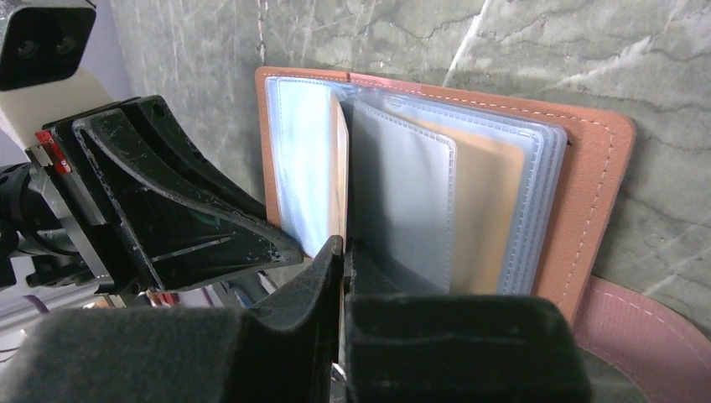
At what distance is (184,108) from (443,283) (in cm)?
33.9

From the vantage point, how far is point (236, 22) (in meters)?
0.217

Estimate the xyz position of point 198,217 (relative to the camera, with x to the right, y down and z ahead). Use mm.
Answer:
(-88, 10, 194)

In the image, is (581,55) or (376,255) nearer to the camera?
(581,55)

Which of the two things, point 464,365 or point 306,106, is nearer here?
point 464,365

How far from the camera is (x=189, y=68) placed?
0.311 m

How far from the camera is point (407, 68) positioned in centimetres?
12.3

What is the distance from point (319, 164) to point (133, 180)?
0.321 ft

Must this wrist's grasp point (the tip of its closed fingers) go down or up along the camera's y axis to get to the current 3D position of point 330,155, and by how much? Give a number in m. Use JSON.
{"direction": "up", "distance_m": 0.038}

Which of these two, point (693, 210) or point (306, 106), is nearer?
point (693, 210)

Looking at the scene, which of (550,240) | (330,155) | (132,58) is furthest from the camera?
(132,58)

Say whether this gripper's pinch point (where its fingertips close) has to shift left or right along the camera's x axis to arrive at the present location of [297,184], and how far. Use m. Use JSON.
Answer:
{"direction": "left", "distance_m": 0.027}

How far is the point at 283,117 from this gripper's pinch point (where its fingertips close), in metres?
0.070

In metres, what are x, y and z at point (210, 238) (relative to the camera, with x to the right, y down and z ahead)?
(-0.083, 0.021, 0.198)

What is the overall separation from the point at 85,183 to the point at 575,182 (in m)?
0.197

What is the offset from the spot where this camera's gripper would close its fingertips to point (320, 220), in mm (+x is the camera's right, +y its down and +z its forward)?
(-14, -9, 28)

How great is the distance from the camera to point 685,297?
7.9 centimetres

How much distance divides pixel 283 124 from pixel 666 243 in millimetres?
150

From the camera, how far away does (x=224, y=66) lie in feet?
0.821

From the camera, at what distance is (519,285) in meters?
0.097

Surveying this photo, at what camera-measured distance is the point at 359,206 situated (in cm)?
14.9

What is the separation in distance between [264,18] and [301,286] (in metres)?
0.156

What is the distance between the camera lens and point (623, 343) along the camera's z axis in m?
0.090

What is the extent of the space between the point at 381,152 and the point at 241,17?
0.142 m

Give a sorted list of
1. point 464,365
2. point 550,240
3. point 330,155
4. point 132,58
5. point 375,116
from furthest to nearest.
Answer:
point 132,58 → point 330,155 → point 375,116 → point 550,240 → point 464,365

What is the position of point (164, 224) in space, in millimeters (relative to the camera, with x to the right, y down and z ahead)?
(-106, 13, 195)

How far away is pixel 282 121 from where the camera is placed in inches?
6.90
